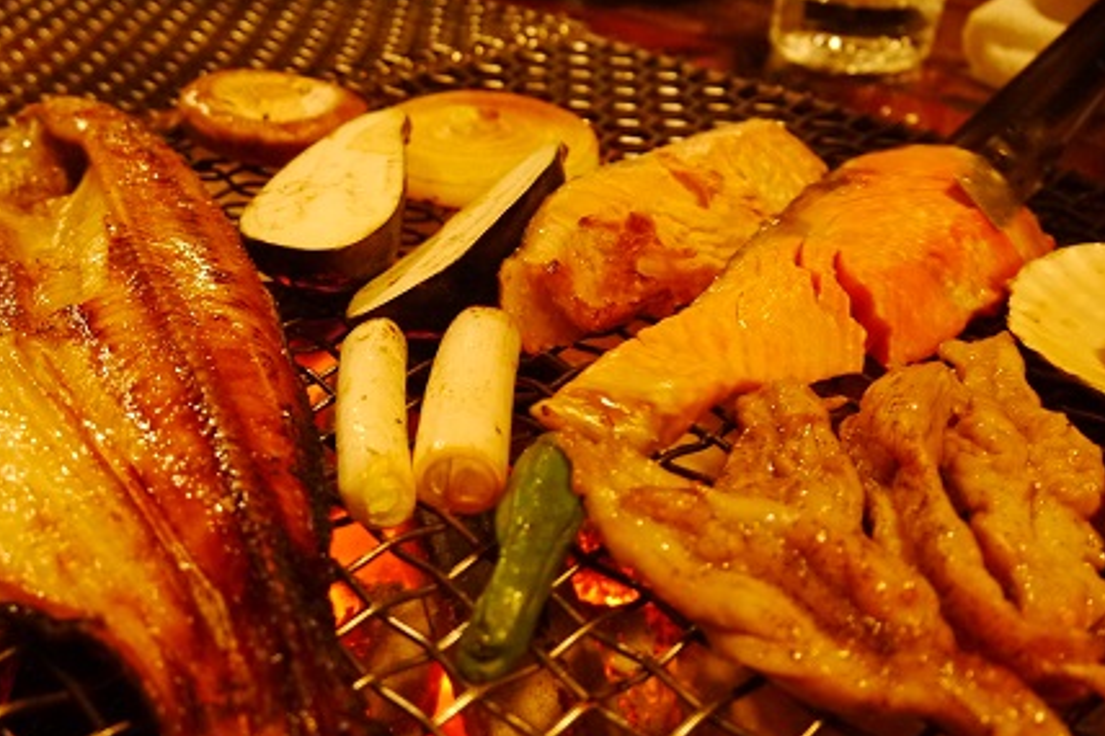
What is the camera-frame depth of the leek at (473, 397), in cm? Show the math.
Edge pixels: (475, 307), (456, 513)
Real size across the view ≈ 4.3 cm
Apparent size = √((475 - 456)² + (513 - 307)²) = 207 px
Focal length ≈ 1180 px
Distance = focal length · real size / apparent size = 1180 · 4.3 / 207 = 24.5 cm
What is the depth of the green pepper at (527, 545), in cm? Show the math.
Edge pixels: (562, 450), (469, 682)
Real size across the view ≈ 4.4 cm
Apparent size = √((562 - 469)² + (682 - 450)²) = 250 px
Distance = focal length · real size / apparent size = 1180 · 4.4 / 250 = 20.8 cm
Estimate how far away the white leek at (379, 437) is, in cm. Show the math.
Edge pixels: (366, 321), (378, 530)
Real size across the view ≈ 4.4 cm
Apparent size = √((378 - 366)² + (530 - 321)²) = 209 px
Distance = focal length · real size / apparent size = 1180 · 4.4 / 209 = 24.8 cm
